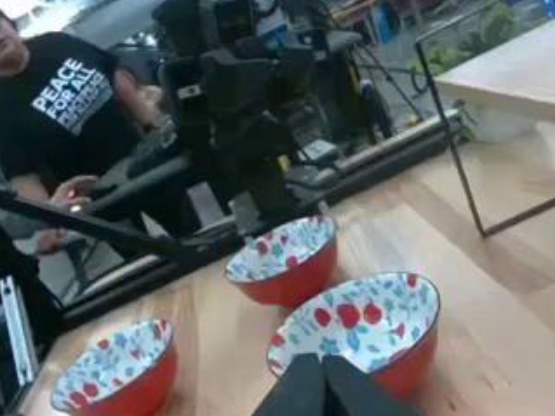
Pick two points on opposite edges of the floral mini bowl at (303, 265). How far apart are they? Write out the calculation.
Actual span ~ 10.0 cm
Edges: (244, 293), (336, 235)
Apparent span = sqrt((336 - 244)**2 + (293 - 235)**2) = 109 px
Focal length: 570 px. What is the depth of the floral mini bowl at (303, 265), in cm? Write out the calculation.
Depth = focal length * actual span / apparent span = 570 * 10.0 / 109 = 52.3 cm
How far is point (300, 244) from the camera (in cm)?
58.0
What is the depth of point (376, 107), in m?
1.514
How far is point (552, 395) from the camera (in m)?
0.319
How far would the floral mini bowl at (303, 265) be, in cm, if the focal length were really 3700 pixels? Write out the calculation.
Depth = focal length * actual span / apparent span = 3700 * 10.0 / 109 = 339.4 cm
